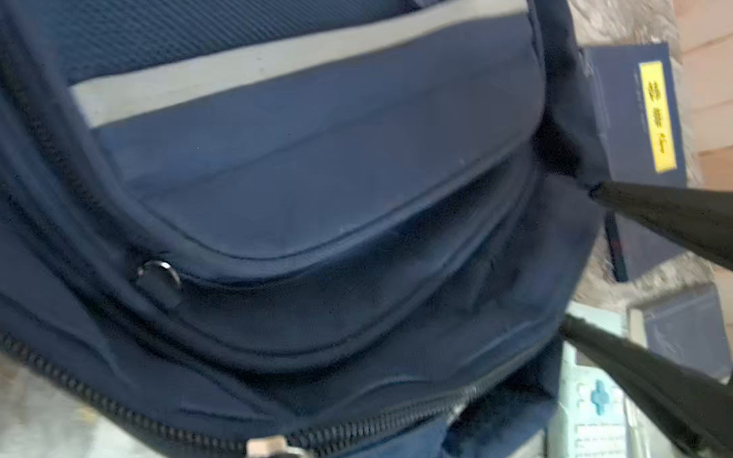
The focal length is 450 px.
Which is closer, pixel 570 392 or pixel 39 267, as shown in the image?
pixel 39 267

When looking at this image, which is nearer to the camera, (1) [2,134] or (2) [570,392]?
(1) [2,134]

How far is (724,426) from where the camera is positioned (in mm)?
148

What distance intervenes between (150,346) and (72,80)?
0.057 meters

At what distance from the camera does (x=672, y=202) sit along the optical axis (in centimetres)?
17.1

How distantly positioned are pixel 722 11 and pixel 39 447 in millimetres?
787

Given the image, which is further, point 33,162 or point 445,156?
point 445,156

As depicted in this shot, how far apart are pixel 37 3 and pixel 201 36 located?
37 mm

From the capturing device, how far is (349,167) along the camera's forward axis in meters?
0.135

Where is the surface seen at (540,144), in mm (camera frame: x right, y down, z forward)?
(83, -39, 247)

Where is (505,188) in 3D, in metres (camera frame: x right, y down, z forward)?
(0.057, -0.016, 0.207)

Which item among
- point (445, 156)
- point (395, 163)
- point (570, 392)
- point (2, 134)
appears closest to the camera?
point (2, 134)

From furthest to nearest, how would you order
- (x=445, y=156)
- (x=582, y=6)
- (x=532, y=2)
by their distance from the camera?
(x=582, y=6)
(x=532, y=2)
(x=445, y=156)

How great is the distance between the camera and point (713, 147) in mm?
648

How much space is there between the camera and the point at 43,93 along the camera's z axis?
0.265 ft

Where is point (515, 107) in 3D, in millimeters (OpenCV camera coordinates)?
(63, -50, 217)

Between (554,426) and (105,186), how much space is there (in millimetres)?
317

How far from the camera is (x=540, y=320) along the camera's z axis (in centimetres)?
15.7

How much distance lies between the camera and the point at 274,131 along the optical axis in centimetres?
11.9

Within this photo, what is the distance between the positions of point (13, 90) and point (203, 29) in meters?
0.048

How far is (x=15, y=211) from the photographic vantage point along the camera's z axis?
8.4 cm

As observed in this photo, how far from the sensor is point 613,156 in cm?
42.7

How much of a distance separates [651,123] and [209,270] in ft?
1.579
